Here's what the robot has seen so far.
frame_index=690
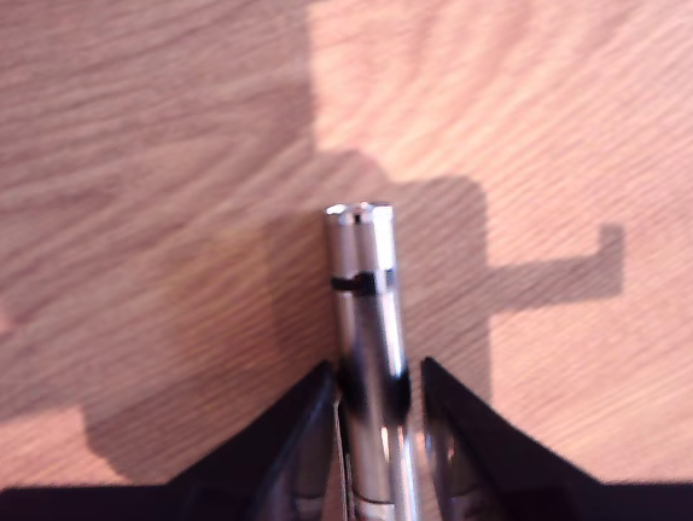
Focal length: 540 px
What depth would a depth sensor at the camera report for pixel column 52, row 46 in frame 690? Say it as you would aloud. Five inches.
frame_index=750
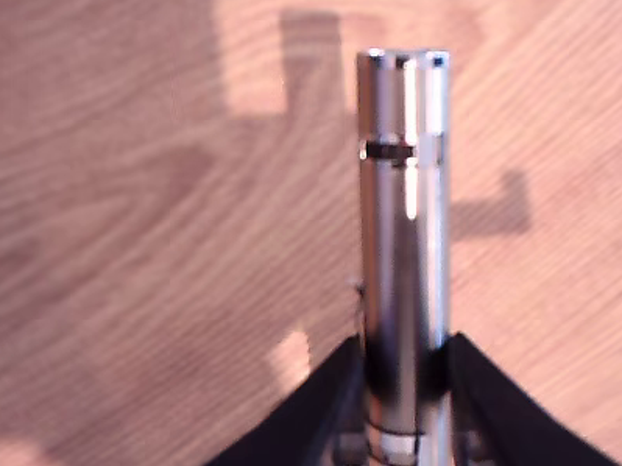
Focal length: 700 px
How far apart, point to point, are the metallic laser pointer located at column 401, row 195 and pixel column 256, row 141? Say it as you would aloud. Four inches.
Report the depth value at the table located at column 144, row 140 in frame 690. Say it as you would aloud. Five inches.
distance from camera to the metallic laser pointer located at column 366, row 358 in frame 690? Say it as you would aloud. Five inches.
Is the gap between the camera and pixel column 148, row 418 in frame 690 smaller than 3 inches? No.
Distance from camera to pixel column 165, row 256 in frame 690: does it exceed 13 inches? No.
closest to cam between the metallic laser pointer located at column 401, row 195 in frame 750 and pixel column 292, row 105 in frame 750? The metallic laser pointer located at column 401, row 195 in frame 750.
